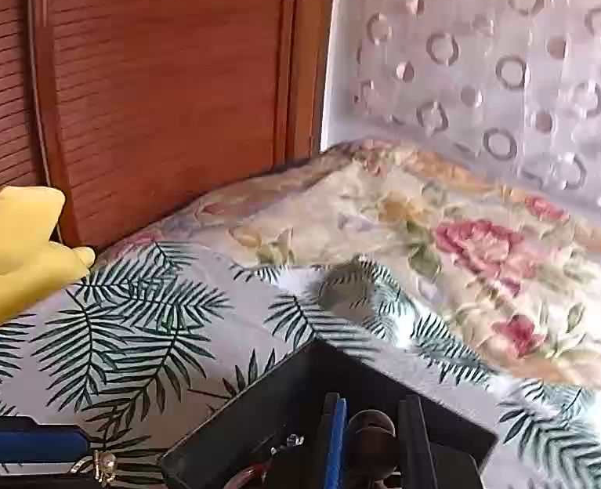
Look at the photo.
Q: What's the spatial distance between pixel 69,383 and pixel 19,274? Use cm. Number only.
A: 38.1
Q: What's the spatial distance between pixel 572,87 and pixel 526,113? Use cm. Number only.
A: 23.5
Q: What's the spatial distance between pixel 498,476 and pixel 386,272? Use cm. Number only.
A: 61.7
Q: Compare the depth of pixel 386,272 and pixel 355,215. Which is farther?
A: pixel 355,215
